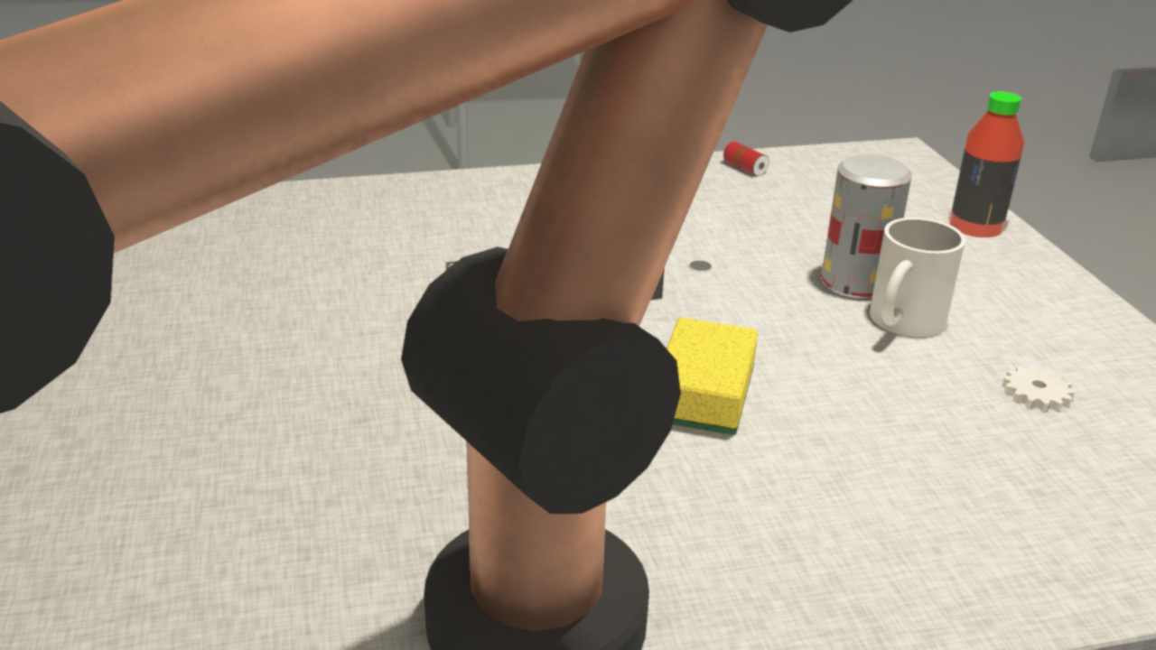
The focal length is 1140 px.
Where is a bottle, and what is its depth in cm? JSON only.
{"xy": [989, 169], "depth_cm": 114.7}
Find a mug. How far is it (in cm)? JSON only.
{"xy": [917, 276], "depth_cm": 98.2}
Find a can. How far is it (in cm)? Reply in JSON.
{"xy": [862, 221], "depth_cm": 102.4}
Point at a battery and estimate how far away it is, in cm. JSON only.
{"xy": [746, 158], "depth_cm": 130.1}
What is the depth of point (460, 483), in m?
0.822
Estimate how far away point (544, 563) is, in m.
0.630
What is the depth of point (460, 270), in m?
0.611
